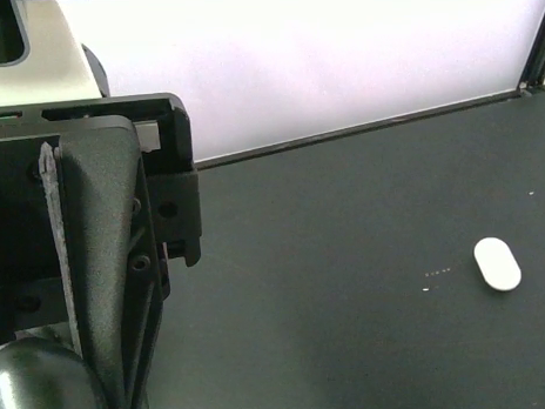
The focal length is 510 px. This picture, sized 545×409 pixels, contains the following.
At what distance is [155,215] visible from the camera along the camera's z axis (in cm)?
17.1

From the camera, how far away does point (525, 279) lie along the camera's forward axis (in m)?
0.554

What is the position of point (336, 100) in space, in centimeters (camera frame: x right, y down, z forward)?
(9.8, -15.6, 77.2)

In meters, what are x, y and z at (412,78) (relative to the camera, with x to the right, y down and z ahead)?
(0.222, -0.198, 0.796)

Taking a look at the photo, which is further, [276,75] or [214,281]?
[276,75]

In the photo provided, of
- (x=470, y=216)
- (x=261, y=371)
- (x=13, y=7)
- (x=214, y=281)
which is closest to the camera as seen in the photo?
(x=13, y=7)

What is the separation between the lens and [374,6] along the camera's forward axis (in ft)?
2.257

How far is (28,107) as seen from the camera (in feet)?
0.515

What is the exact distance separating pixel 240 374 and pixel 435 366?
19.1 cm

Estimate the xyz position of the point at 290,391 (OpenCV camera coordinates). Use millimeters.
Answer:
(18, 177, 472)

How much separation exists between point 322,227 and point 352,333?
148 mm

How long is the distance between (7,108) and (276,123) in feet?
2.038

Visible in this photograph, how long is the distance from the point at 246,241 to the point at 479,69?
1.687ft

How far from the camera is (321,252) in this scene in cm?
59.1

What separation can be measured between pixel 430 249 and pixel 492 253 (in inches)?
2.73

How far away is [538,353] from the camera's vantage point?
0.490 meters

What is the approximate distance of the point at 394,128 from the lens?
750 mm

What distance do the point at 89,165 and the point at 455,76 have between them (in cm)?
79.6

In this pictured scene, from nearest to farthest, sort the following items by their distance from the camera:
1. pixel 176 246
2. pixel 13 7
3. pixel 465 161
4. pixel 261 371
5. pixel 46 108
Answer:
pixel 13 7 < pixel 46 108 < pixel 176 246 < pixel 261 371 < pixel 465 161

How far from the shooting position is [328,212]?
63.4 centimetres

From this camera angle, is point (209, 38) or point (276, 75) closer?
point (209, 38)

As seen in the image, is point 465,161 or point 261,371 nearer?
point 261,371

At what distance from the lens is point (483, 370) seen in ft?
1.572
